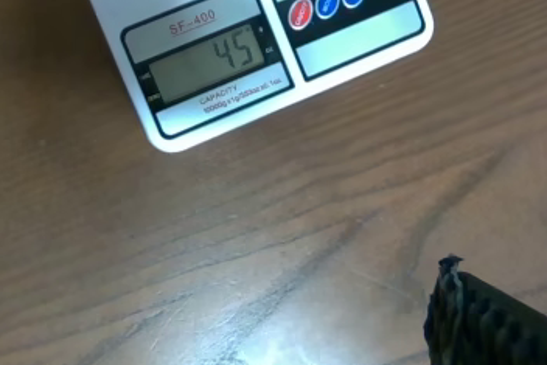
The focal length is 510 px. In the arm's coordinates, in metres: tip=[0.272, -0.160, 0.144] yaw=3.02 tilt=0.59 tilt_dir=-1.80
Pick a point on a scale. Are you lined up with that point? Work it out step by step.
Scale: pixel (260, 3)
Going straight down, the gripper lands at: (174, 232)
Gap right in the picture ≈ 0.037 m
Gap up in the picture ≈ 0.107 m
Picture right, in the arm's axes = (cos(yaw), sin(yaw)) = (cos(3.02), sin(3.02)) = (-0.993, 0.121)
Picture up, in the arm's axes = (-sin(yaw), cos(yaw)) = (-0.121, -0.993)
Move = gap right × picture right + gap up × picture up = 0.037 × (-0.993, 0.121) + 0.107 × (-0.121, -0.993) = (-0.050, -0.102) m
New position = tip + move = (0.272, -0.160) + (-0.050, -0.102) = (0.222, -0.262) m
Length of the move = √((-0.050)² + (-0.102)²) = 0.114 m
Lined up (within 0.02 m)? 0.114 ≥ 0.02, so no
